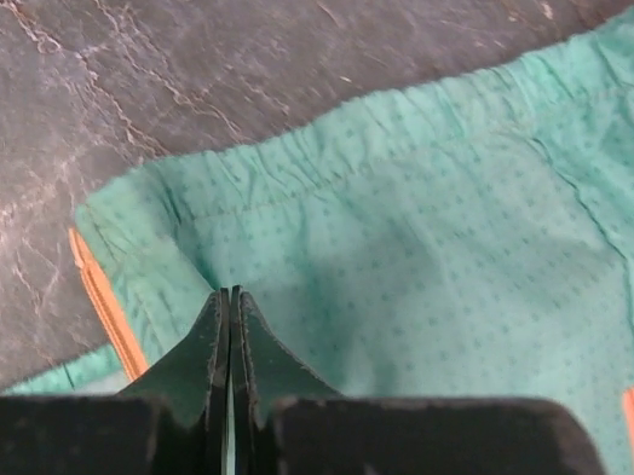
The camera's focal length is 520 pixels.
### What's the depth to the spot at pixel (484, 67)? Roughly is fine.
Roughly 19 centimeters.

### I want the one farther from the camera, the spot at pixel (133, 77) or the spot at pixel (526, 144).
The spot at pixel (526, 144).

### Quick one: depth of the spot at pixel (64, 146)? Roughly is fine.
About 15 centimeters.

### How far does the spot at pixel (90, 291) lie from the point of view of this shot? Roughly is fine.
Estimated at 15 centimeters.

